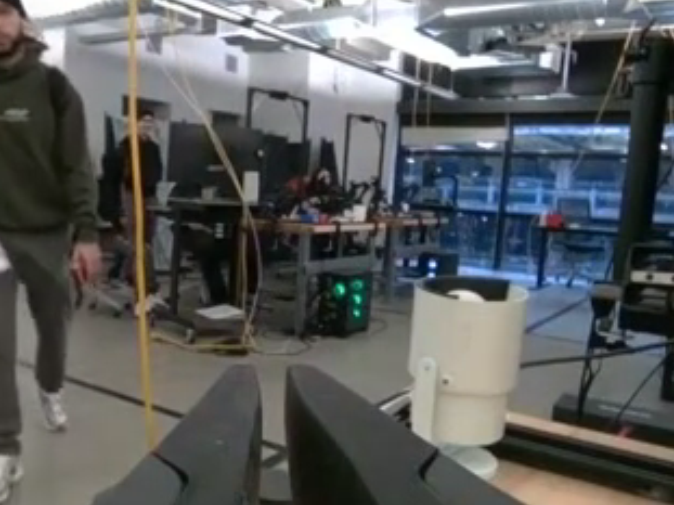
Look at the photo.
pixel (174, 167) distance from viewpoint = 14.4ft
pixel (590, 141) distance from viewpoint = 17.8ft
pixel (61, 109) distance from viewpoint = 6.6ft
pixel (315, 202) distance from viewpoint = 16.3ft
